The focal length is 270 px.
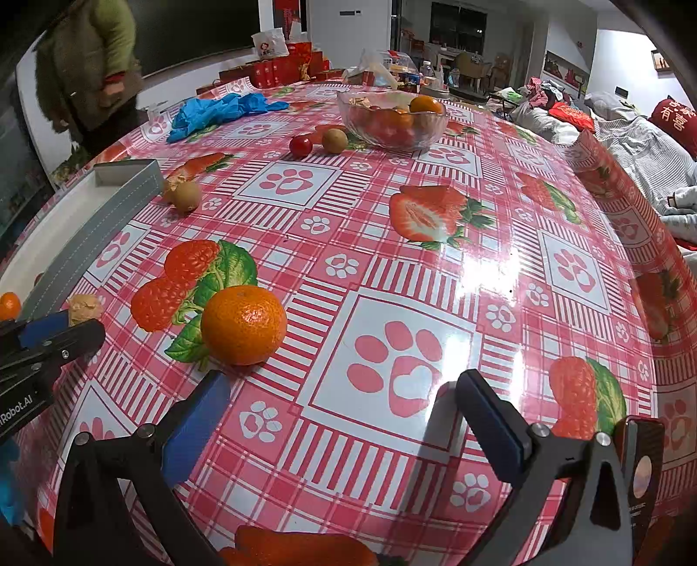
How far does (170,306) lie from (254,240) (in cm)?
6.9

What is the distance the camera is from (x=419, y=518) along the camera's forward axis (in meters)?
0.077

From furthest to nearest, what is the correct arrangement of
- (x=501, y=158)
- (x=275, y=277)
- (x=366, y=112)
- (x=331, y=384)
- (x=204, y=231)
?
(x=501, y=158) > (x=366, y=112) > (x=204, y=231) > (x=275, y=277) > (x=331, y=384)

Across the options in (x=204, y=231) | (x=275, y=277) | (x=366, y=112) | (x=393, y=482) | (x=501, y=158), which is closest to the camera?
(x=393, y=482)

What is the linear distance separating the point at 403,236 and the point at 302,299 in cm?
7.8

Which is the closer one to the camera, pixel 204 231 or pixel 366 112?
pixel 204 231

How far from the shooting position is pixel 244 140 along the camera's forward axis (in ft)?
0.907

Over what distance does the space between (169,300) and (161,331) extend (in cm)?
2.2

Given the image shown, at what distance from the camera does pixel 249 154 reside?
0.814 ft

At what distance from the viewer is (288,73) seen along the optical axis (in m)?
1.668

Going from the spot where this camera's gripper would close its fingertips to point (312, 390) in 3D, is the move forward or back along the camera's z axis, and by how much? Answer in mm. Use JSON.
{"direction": "back", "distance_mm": 18}

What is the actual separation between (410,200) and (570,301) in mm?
144

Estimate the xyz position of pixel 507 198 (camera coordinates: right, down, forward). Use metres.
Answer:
(0.155, -0.093, 0.204)

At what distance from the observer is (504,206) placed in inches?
7.69

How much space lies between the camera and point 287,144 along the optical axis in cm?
25.9

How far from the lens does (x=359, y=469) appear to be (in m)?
0.091

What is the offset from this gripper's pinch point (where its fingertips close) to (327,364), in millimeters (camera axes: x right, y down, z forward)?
(-7, -6, -11)

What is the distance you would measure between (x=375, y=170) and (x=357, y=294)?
14.0cm

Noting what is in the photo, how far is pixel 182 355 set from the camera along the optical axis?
0.119 meters

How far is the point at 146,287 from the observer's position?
0.476ft

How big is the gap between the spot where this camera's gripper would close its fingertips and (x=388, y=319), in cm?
3.4

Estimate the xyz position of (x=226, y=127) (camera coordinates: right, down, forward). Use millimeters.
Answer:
(-177, -262, 323)

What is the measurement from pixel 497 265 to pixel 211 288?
0.180 m

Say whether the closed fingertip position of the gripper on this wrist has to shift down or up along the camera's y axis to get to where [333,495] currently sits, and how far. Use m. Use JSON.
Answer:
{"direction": "down", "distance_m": 0.041}

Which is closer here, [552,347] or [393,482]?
[393,482]

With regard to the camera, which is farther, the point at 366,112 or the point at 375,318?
the point at 366,112

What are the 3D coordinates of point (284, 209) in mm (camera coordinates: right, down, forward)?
(-41, -65, 185)
